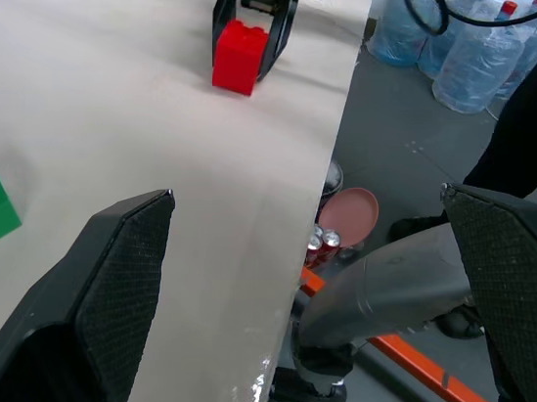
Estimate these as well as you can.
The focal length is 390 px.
Compared to 60 millimeters, is the red cube at <241, 45> wider? (Y/N)
N
How far does the red cube at <241, 45> extend at its longest in mm? Roughly is fine.
Approximately 46 millimeters
